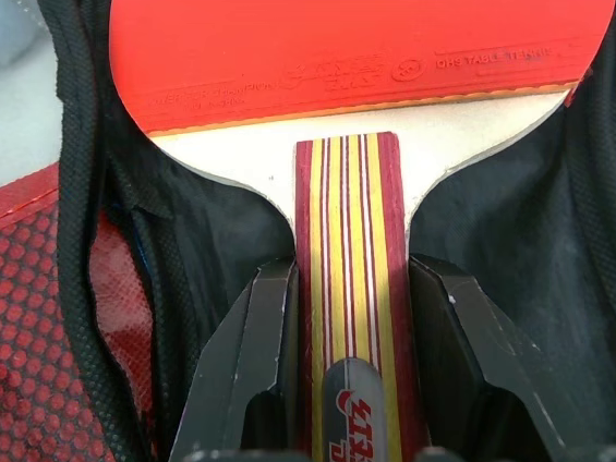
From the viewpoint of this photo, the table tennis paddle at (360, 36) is 111 millimeters away.
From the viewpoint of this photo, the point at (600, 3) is 104 millimeters away.
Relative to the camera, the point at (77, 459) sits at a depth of 93 millimeters.
